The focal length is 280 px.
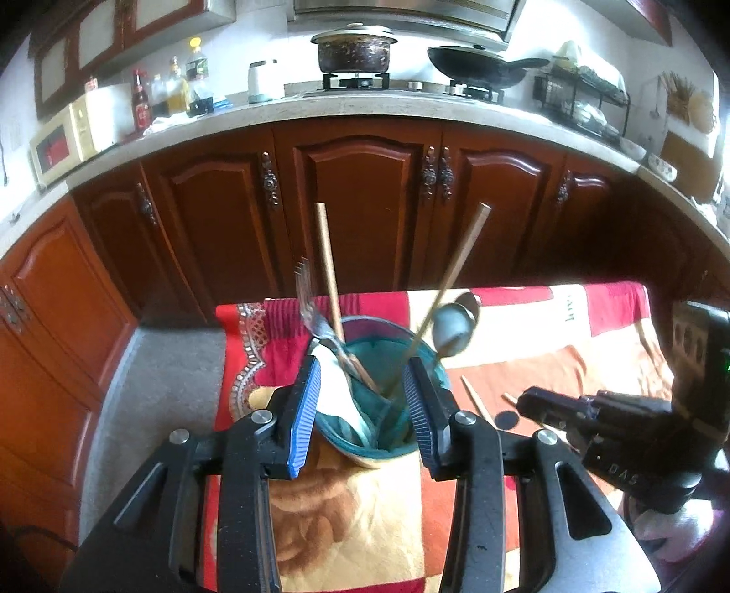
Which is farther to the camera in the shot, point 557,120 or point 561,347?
point 557,120

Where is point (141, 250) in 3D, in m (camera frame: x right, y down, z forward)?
(-0.737, -0.162, 0.723)

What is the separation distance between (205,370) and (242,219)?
1.939 ft

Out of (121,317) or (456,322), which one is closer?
(456,322)

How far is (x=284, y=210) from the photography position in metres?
0.699

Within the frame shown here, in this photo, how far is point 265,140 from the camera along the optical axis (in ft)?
1.834

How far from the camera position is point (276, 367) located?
36.9 centimetres

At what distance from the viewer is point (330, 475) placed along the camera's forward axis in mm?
266

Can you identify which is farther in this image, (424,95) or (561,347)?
(424,95)

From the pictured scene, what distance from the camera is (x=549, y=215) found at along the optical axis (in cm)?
72.3

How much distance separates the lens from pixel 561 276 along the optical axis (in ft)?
2.952

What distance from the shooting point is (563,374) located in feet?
1.120

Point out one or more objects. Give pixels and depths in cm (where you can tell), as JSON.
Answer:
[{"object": "pan", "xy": [479, 69]}, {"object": "metal spoon", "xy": [454, 324], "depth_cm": 20.6}, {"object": "white spoon", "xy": [336, 388], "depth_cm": 21.8}, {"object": "teal cup", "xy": [388, 438], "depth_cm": 22.6}, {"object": "metal fork", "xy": [307, 297]}, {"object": "pot", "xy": [354, 48]}]

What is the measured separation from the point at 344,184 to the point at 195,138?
1.334ft

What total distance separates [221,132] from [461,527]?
0.747 metres

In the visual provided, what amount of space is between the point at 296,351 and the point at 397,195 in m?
0.498

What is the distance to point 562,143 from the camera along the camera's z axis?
0.536 m

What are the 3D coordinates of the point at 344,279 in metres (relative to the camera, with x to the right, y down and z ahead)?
(-0.051, -0.060, 0.881)
